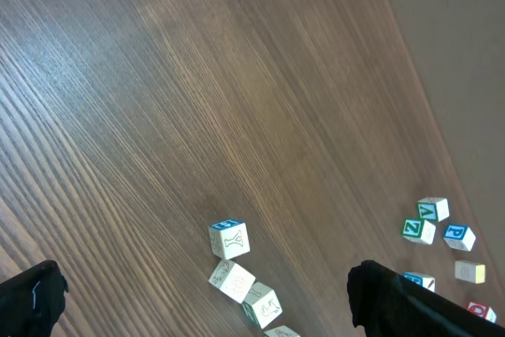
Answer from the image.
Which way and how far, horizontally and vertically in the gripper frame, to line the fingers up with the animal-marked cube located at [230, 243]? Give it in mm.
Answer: right 20, down 125
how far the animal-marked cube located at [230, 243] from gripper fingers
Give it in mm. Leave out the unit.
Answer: 208
